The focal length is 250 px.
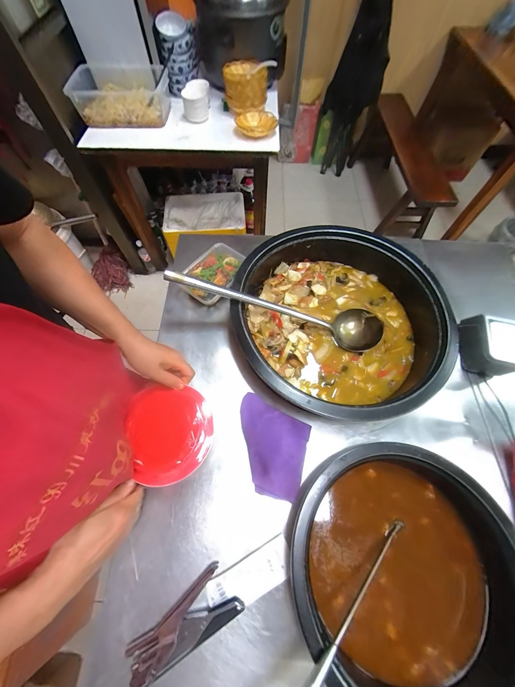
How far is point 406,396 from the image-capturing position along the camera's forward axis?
47.4 centimetres

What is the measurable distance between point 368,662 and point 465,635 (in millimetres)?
155

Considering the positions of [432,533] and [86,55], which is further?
[86,55]

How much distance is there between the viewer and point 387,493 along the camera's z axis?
0.48 metres

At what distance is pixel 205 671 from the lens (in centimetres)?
36.4

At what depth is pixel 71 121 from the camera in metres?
0.97

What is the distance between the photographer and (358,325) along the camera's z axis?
2.120ft

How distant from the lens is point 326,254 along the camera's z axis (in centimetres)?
71.3

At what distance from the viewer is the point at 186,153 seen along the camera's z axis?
99.3 centimetres

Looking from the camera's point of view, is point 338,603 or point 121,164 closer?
point 338,603

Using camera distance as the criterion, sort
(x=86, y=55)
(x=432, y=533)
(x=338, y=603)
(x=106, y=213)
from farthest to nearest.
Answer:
(x=106, y=213) > (x=86, y=55) > (x=432, y=533) > (x=338, y=603)

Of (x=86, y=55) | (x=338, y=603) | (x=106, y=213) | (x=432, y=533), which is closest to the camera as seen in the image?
(x=338, y=603)

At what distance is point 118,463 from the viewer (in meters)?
0.33

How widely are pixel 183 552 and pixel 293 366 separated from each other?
0.40 metres

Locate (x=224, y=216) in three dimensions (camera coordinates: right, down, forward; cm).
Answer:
(-18.0, -70.0, 138.4)

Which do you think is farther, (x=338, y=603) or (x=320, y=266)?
(x=320, y=266)

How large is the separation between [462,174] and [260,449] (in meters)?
2.65

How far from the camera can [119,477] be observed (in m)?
0.35

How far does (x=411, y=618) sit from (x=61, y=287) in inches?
29.46

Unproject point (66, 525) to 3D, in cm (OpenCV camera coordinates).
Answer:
(-22.3, 21.3, 29.4)

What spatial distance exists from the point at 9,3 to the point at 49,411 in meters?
1.40

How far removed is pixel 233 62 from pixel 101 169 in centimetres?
68.5

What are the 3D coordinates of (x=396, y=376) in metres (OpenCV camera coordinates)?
(0.326, 0.078, 0.592)
